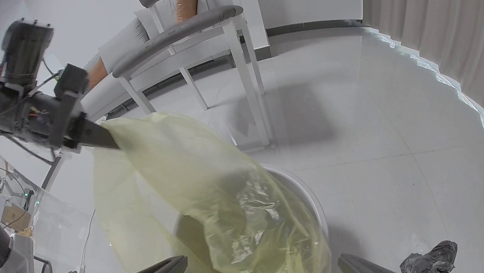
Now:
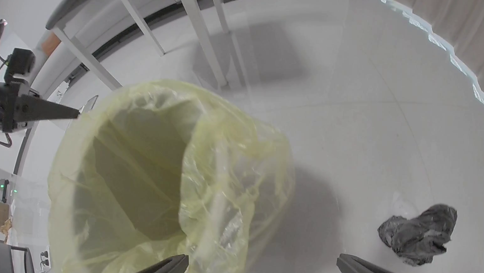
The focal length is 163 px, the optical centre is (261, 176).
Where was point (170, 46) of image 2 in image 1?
[212, 101]
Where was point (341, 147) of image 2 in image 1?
[367, 200]
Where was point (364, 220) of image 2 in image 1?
[388, 259]
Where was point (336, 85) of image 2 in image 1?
[360, 144]
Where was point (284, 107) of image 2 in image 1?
[318, 166]
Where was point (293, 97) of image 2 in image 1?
[325, 157]
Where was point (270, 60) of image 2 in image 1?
[303, 122]
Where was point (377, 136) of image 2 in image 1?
[396, 187]
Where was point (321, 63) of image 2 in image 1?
[346, 124]
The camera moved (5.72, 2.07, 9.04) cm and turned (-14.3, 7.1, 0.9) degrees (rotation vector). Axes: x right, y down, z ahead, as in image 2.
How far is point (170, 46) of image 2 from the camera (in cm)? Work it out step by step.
Match in image 1: (212, 101)
Lens distortion: too large to triangulate
Estimated depth ≈ 62.6 cm
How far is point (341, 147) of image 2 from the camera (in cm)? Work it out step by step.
Match in image 1: (367, 200)
Lens distortion: too large to triangulate
Estimated depth ≈ 35.2 cm
